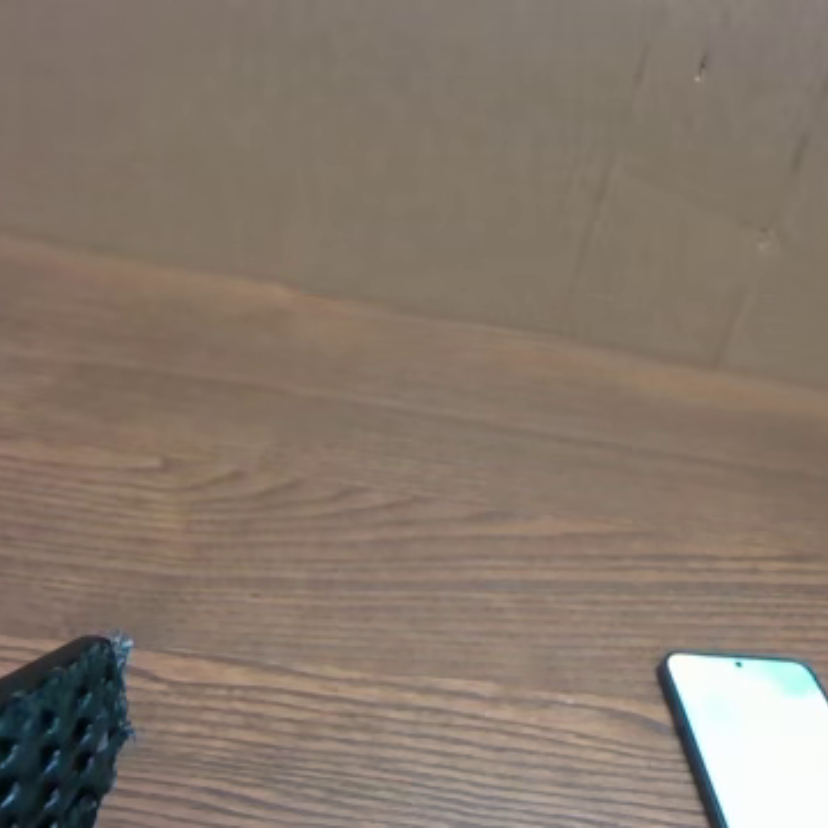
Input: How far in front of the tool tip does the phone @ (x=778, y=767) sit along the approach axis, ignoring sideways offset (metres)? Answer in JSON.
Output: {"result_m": 0.135}
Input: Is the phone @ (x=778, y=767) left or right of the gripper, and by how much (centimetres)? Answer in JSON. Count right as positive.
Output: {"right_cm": 11.8}
